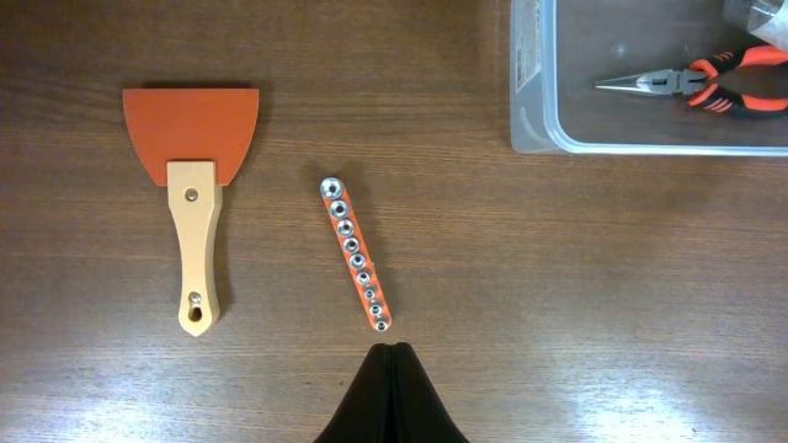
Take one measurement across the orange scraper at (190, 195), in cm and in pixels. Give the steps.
Actual size: about 17.9 cm
Opposite edges: (190, 89), (190, 332)
Apparent size = 332 - 89 = 243 px
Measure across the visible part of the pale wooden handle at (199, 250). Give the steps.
Actual size: about 12.4 cm
Opposite edges: (192, 161), (206, 329)
Apparent size = sqrt((206 - 192)^2 + (329 - 161)^2) = 169 px
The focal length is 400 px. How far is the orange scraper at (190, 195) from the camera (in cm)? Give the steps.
Distance from the camera = focal length * actual size / apparent size = 400 * 17.9 / 243 = 29.5 cm
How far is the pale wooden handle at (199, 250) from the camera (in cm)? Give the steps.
Distance from the camera = focal length * actual size / apparent size = 400 * 12.4 / 169 = 29.3 cm
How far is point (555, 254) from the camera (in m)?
0.316
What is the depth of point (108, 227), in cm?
30.5
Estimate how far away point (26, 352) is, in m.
0.307
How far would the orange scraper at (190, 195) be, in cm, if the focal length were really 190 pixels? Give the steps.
Distance from the camera = focal length * actual size / apparent size = 190 * 17.9 / 243 = 14.0 cm
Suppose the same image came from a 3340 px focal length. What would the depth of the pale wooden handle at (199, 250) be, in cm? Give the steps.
Distance from the camera = focal length * actual size / apparent size = 3340 * 12.4 / 169 = 245.1 cm
